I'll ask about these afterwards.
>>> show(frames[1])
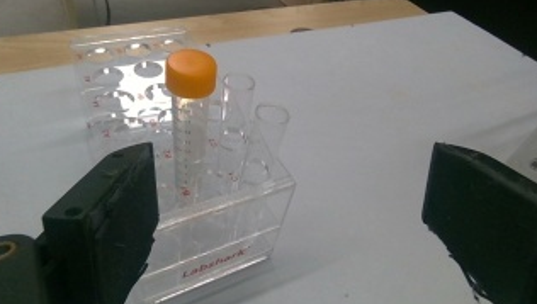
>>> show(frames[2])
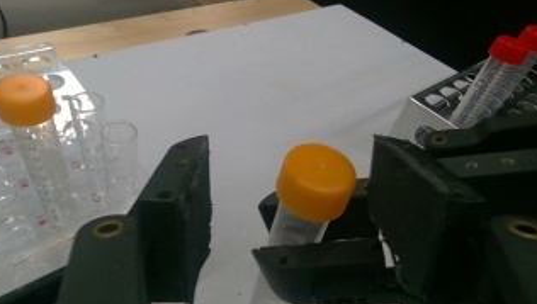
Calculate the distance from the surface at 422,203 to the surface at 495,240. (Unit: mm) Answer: It's about 15 millimetres.
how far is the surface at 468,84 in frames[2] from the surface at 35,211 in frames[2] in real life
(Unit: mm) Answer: Looks like 330 millimetres.
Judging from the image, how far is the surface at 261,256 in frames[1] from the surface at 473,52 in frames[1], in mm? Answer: About 422 millimetres apart.
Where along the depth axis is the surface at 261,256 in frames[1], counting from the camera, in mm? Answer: About 220 millimetres.
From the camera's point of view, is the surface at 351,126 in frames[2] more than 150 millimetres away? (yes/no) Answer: yes
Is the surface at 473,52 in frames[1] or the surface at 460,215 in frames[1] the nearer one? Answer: That would be the surface at 460,215 in frames[1].
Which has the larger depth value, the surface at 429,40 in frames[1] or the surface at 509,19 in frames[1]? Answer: I think the surface at 509,19 in frames[1].
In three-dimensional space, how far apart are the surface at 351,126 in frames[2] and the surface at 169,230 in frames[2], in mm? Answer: Roughly 314 millimetres.
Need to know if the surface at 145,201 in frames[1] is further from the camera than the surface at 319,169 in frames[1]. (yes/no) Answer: no
